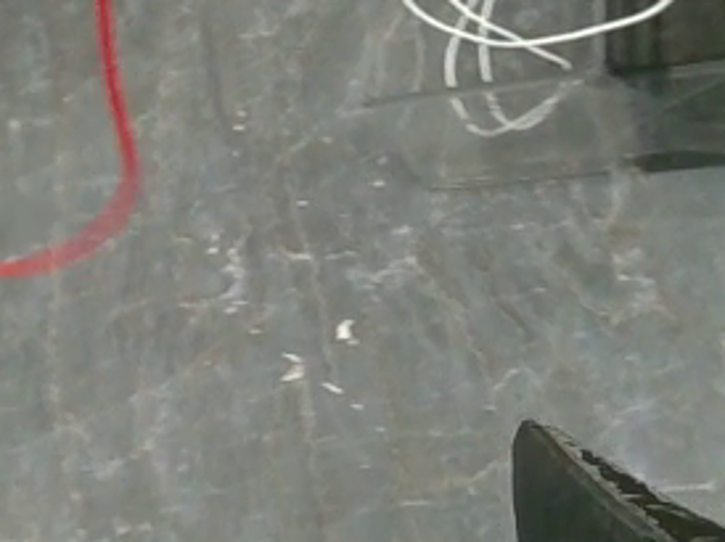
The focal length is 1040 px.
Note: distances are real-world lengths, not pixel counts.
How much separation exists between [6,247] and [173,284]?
10.0 cm

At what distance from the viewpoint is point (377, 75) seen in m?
0.447

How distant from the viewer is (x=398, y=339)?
0.387 metres

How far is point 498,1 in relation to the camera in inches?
17.30

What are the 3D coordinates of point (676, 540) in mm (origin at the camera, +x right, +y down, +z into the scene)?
(31, 27, 104)

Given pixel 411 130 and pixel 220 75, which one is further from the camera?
pixel 220 75

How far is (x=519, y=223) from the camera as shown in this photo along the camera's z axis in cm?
39.2

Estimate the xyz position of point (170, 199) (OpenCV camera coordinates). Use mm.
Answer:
(-85, -31, 456)

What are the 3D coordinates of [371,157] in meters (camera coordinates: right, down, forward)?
(0.003, -0.046, 0.429)

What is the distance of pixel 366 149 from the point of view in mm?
431

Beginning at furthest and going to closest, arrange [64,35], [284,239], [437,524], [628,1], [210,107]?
[64,35], [210,107], [284,239], [628,1], [437,524]

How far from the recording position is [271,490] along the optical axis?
37.5cm

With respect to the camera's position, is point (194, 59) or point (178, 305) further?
point (194, 59)

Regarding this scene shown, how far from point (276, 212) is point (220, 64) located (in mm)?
92

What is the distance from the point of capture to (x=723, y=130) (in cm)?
35.4

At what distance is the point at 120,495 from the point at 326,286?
115 mm

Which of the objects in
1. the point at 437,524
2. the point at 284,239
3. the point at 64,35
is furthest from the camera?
the point at 64,35

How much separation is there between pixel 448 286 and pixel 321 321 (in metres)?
0.051

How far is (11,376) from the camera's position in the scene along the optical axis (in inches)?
17.36

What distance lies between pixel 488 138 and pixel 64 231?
204 mm

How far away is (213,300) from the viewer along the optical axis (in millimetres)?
424

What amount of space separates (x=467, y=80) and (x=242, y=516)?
0.636 feet

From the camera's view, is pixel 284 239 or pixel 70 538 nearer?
pixel 70 538
